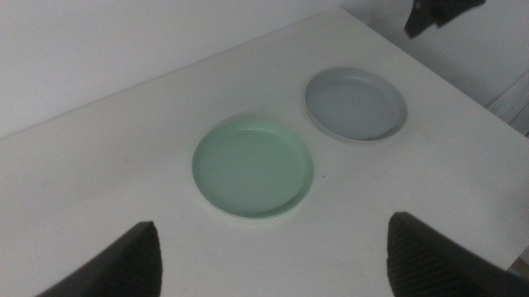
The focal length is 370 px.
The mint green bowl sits 0.618 meters from the camera.
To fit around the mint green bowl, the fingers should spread 0.191 meters.
